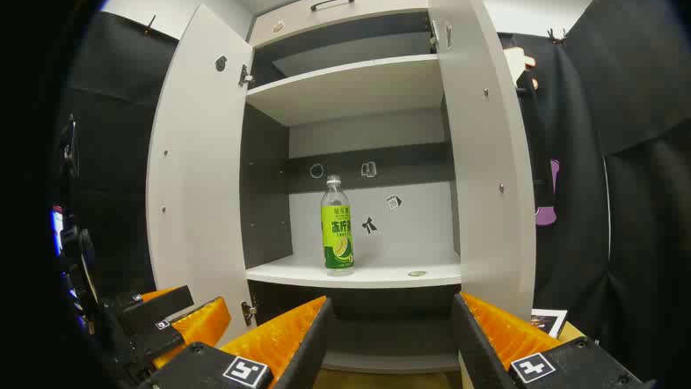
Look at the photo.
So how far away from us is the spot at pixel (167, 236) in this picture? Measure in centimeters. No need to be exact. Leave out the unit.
37
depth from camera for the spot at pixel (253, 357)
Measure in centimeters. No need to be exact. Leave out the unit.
8
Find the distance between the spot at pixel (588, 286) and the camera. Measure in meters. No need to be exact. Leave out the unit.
0.65
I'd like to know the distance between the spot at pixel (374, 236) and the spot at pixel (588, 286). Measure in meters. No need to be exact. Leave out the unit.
0.93
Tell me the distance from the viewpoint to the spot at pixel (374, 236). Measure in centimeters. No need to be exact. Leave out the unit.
78
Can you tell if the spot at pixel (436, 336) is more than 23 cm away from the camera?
yep
